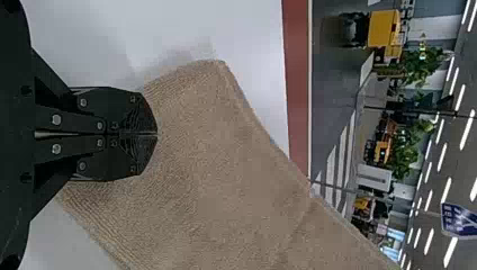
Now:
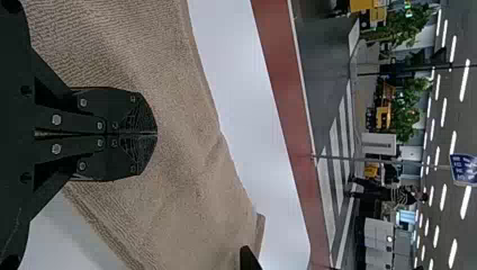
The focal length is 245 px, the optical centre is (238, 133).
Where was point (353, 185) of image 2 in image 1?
[342, 214]
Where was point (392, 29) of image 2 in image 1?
[404, 68]
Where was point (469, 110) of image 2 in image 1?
[467, 160]
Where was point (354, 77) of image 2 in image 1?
[361, 108]
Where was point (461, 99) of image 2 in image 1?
[461, 148]
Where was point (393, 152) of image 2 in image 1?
[386, 188]
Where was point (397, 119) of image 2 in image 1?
[395, 156]
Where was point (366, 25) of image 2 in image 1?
[379, 59]
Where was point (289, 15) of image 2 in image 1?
[308, 37]
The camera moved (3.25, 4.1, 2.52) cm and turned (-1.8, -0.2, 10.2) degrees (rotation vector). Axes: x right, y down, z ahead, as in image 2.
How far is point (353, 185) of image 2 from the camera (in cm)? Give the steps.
Match in image 1: (342, 214)
Lens distortion: small
Without the rotation = (342, 214) rotated by (1.8, 0.2, -10.2) degrees = (354, 186)
Disparity in x = 354 - 353 = 1 px, too small to triangulate
Depth by eye ≈ 716.3 cm
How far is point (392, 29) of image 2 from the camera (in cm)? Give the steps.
Match in image 1: (404, 68)
Lens distortion: small
Without the rotation = (404, 68) rotated by (1.8, 0.2, -10.2) degrees = (392, 31)
Disparity in y = 31 - 29 = 2 px, too small to triangulate
Depth by eye ≈ 724.8 cm
